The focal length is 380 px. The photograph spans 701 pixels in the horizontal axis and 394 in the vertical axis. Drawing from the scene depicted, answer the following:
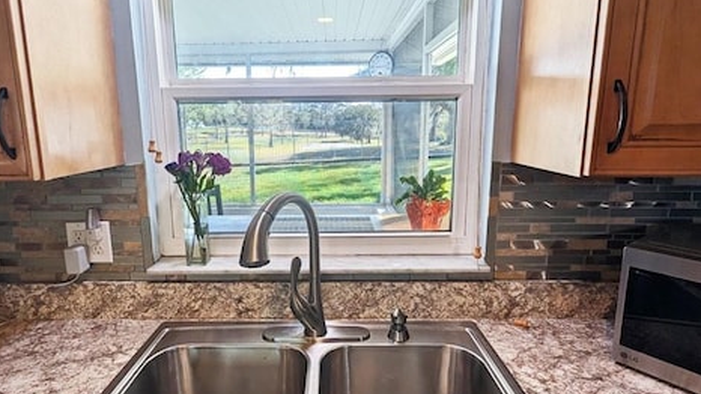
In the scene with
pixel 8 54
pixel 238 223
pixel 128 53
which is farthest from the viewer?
pixel 238 223

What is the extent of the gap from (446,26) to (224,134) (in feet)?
2.54

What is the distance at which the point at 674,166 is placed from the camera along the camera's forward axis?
0.82 meters

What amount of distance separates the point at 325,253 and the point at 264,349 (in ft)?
1.14

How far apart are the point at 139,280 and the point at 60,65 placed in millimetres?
618

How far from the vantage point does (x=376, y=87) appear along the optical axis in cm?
116

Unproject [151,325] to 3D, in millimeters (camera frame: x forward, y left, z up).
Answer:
(1056, 569, -363)

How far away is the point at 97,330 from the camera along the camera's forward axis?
1021 mm

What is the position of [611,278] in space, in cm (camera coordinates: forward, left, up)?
(116, -74, -23)

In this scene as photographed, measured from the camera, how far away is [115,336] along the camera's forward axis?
100 cm

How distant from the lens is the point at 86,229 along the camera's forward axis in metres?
1.05

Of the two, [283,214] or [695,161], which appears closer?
[695,161]

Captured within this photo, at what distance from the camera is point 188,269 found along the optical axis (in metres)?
1.10

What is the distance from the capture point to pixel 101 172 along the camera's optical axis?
1038 millimetres

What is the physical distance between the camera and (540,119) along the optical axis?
0.95m

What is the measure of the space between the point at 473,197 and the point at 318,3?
77 centimetres

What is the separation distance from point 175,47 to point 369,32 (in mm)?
610

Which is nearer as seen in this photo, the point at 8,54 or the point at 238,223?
the point at 8,54

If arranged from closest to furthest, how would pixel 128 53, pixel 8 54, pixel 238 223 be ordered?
pixel 8 54, pixel 128 53, pixel 238 223

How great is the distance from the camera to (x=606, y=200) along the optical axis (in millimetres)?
1114

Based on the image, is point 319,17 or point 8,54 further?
point 319,17

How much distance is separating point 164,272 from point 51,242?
1.11 feet

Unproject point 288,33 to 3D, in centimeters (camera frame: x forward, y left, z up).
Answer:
(116, 20, 51)
